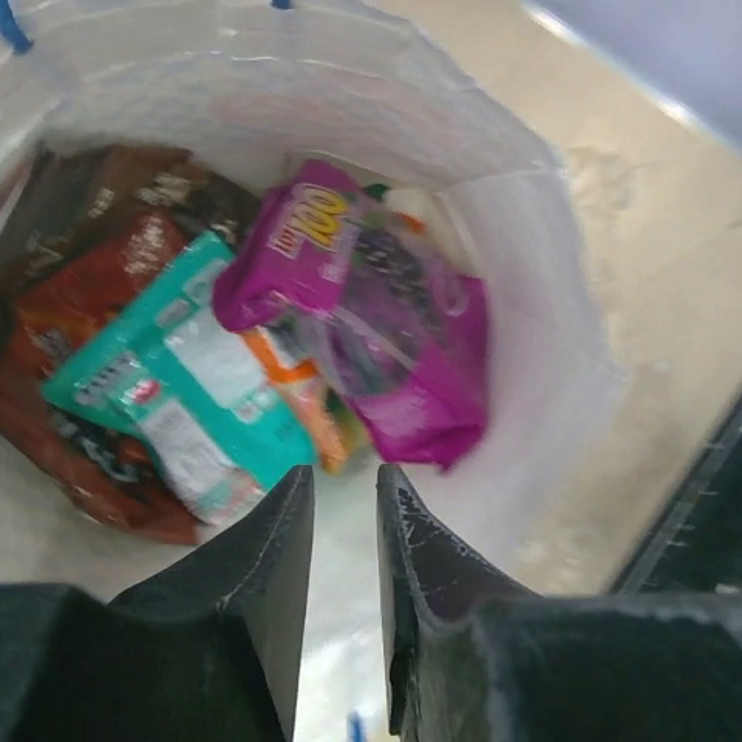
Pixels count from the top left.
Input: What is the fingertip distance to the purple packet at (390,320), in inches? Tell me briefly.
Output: My estimate: 6 in.
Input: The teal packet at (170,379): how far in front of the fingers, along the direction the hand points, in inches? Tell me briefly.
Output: Close to 6 in.
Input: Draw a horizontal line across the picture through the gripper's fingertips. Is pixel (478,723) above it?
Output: No.
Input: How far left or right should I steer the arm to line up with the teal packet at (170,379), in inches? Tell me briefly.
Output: For the teal packet at (170,379): 5 in left.
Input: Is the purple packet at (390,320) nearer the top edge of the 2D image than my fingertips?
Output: Yes.
